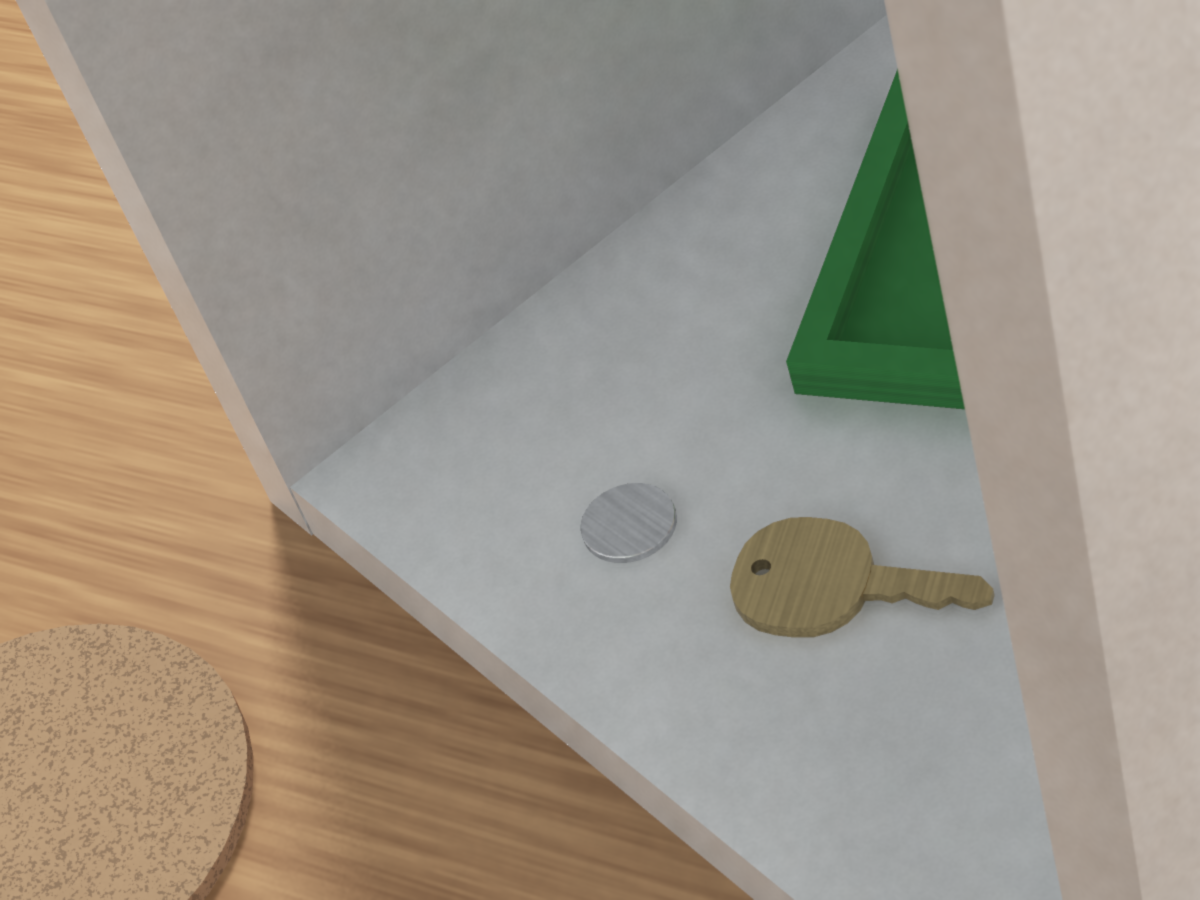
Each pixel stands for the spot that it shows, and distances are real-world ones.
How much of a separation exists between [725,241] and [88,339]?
0.532 ft

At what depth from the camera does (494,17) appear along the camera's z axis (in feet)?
1.730

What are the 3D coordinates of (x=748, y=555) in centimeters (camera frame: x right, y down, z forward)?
(2.9, 2.1, 50.4)

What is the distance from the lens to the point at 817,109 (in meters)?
0.592

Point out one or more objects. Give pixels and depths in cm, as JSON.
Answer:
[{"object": "key", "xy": [831, 579], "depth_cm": 49.5}]

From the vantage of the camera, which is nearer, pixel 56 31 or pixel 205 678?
pixel 56 31

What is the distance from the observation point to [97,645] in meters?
0.550

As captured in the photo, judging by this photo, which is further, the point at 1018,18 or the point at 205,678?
the point at 205,678

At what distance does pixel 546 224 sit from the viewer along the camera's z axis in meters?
0.566

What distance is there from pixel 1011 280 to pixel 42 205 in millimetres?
453

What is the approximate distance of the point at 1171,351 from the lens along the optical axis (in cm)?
26.9

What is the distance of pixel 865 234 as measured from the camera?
21.51 inches

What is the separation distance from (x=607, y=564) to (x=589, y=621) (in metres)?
0.014

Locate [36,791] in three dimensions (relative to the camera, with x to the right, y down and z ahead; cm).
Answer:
(-11.5, 7.0, 52.7)

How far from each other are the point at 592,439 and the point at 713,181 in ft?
0.258

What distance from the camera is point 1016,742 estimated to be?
465 millimetres

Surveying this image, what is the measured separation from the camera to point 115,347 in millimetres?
620

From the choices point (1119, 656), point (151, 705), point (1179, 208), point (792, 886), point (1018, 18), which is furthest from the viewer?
point (151, 705)
